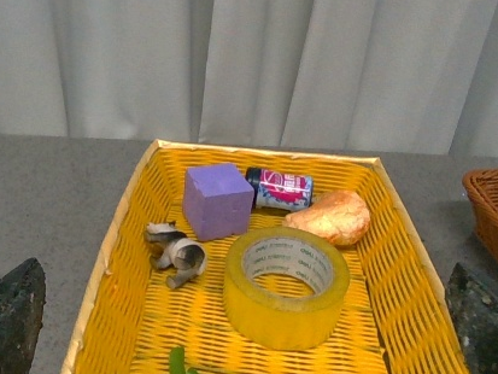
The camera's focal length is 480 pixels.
Question: How far are the gripper fingertips from the roll at 285,285? No need to be exact.
Answer: 0.39 meters

